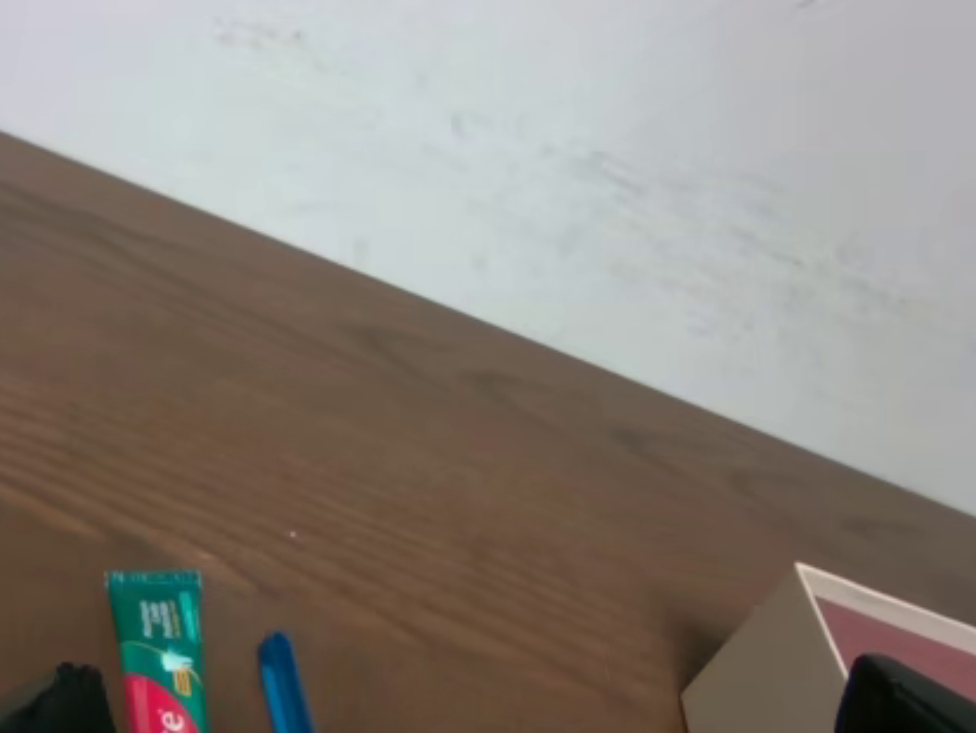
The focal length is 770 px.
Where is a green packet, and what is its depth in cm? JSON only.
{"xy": [154, 599], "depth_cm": 28.2}
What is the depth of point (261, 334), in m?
0.481
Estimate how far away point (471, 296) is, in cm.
61.8
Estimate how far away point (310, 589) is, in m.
0.330
